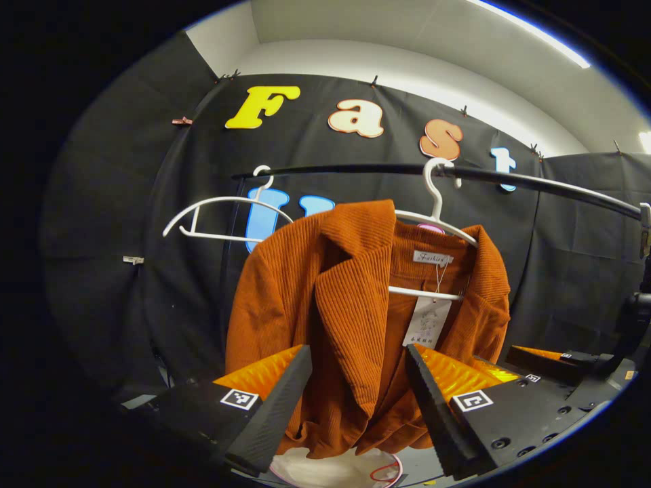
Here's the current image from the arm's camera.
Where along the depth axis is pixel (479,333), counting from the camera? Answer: Around 19.2 cm.
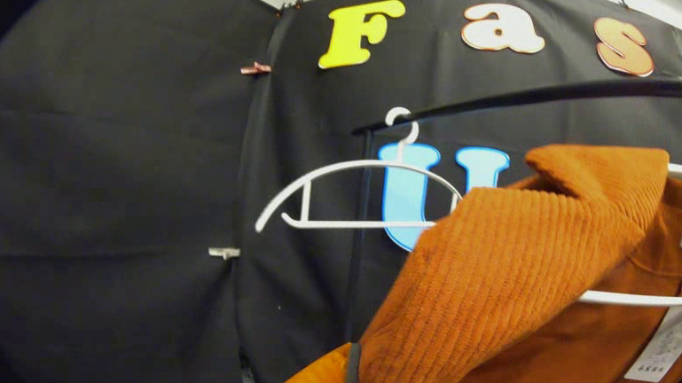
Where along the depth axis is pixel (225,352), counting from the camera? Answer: Around 84.9 cm.
